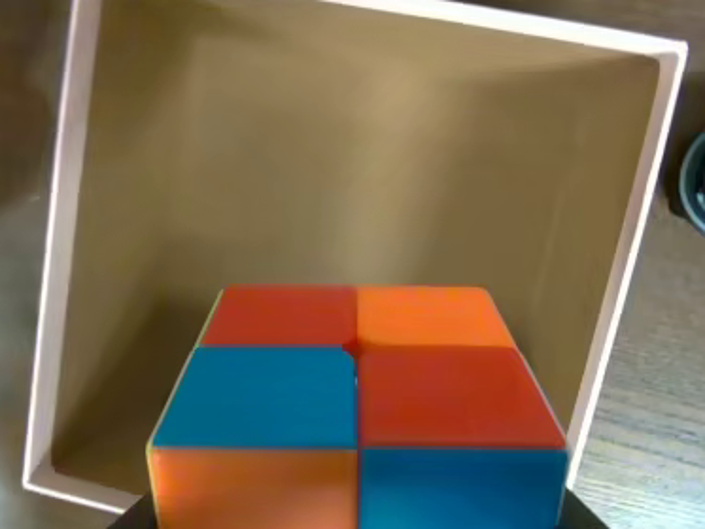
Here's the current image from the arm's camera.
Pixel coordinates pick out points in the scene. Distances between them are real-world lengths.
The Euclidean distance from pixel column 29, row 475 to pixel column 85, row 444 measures 1in.
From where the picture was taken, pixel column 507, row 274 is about 11in away.
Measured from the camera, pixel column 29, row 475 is 8in away.
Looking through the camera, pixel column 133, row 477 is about 9in away.
